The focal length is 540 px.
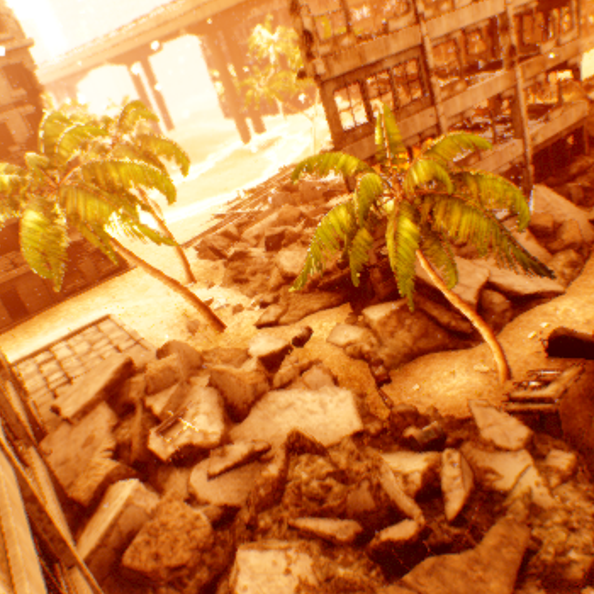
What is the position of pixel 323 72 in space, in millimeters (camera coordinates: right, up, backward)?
(876, 7360, -17193)

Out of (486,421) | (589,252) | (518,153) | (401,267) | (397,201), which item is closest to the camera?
(401,267)

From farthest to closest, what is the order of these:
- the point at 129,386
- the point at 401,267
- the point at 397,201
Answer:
the point at 129,386, the point at 397,201, the point at 401,267

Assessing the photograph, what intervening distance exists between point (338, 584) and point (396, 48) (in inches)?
653

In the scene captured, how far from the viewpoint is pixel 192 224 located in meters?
44.7

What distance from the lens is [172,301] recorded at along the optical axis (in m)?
30.2

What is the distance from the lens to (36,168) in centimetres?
1876

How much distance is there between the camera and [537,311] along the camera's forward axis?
1884 cm

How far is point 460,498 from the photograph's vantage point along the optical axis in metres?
12.3

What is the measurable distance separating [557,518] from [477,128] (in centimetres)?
2084

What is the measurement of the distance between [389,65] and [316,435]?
1289cm

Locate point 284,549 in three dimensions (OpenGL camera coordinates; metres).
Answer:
(-0.26, -5.46, -12.29)

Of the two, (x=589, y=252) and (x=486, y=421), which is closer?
(x=486, y=421)

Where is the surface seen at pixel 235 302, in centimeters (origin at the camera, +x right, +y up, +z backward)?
(-296, -19, -2641)

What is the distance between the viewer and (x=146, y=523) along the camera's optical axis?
12979mm

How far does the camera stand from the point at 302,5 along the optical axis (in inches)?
641

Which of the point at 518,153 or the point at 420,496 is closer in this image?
the point at 420,496

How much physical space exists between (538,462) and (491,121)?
14621mm

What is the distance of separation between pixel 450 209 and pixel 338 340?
9033 mm

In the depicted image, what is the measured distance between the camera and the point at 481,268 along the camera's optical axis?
19.9 m

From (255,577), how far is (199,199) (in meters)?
54.6

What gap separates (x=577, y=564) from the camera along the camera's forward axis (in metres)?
11.7

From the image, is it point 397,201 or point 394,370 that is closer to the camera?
point 397,201
